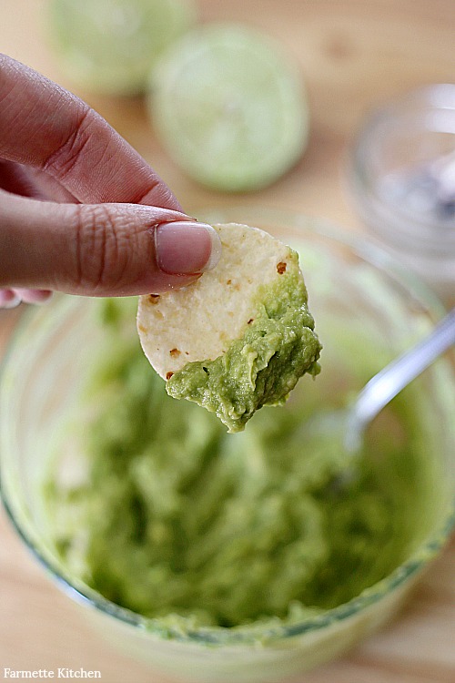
Prompt: What distance is the mashed avocado near (228, 498) from the camera at?
a. 9.4 in
b. 38.6 in
c. 24.1 in
d. 15.0 in
Response: d

Prompt: From this vantage point, how far off is the round tortilla chip near (212, 301)?
a. 20.1 in
b. 3.7 in
c. 11.4 in
d. 6.5 in
Response: c

Prompt: Range to the lime half near (229, 107)?
a. 18.2 in
b. 4.5 in
c. 9.1 in
Response: a

Prompt: What's the depth to pixel (411, 17)?
a. 11.9 in
b. 19.9 in
Response: b

Prompt: From the camera, how far is pixel (398, 11)?
a. 20.0 in
b. 9.7 in
c. 13.9 in
Response: a

